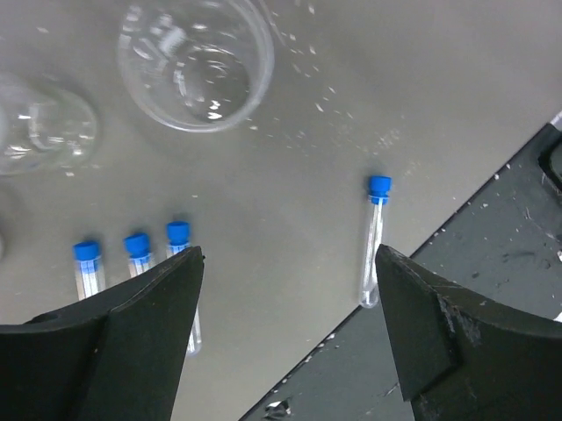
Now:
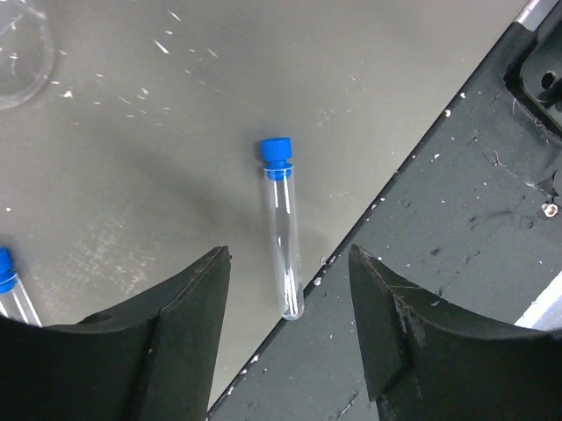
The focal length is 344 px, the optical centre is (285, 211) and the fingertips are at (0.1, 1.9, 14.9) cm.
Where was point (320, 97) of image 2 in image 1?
[412, 153]
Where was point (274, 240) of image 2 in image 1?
[366, 248]
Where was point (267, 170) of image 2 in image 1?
[371, 196]
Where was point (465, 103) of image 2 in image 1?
[509, 171]
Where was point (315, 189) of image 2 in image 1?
[399, 215]
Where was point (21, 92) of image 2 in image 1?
[224, 121]
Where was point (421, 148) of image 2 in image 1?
[474, 198]
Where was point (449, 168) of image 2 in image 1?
[492, 215]
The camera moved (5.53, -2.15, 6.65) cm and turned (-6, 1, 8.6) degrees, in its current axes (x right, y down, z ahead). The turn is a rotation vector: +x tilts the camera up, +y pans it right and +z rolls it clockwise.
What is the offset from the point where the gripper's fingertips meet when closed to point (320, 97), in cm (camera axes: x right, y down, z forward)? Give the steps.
Match in image 1: (412, 153)
Lens distortion: small
Without the rotation = (412, 153) rotated by (6, -1, -8.6) degrees = (395, 97)
Parallax in x = 395 - 320 = 75 px
Pixels from centre = 395 - 285 = 110 px
Depth = (focal length * move right - pixels from centre * move ahead) / parallax = (344 * 5.53 - 110 * 6.65) / 75 = (1902.32 - 731.5) / 75 = 1170.82 / 75 = 15.6 cm
Right of the camera = (x - centre x) * depth / focal length = (320 - 285) * 15.6 / 344 = 1.6 cm
Down from the camera = (y - centre y) * depth / focal length = (97 - 211) * 15.6 / 344 = -5.2 cm
Offset = (right, down, depth) - fingertips = (1.6, -5.2, 15.6) - (0.1, 1.9, 14.9) = (1.5, -7.1, 0.7) cm
Would the fingertips close on that exact spot? no
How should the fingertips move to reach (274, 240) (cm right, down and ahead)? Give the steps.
Match in image 1: (366, 248)
Lens distortion: small
Without the rotation = (366, 248) rotated by (6, -1, -8.6) degrees = (361, 200)
Parallax in x = 361 - 274 = 87 px
Pixels from centre = 361 - 285 = 76 px
Depth = (focal length * move right - pixels from centre * move ahead) / parallax = (344 * 5.53 - 76 * 6.65) / 87 = (1902.32 - 505.4) / 87 = 1396.92 / 87 = 16.1 cm
Right of the camera = (x - centre x) * depth / focal length = (274 - 285) * 16.1 / 344 = -0.5 cm
Down from the camera = (y - centre y) * depth / focal length = (240 - 211) * 16.1 / 344 = 1.4 cm
Offset = (right, down, depth) - fingertips = (-0.5, 1.4, 16.1) - (0.1, 1.9, 14.9) = (-0.6, -0.5, 1.2) cm
Would the fingertips close on that exact spot? maybe
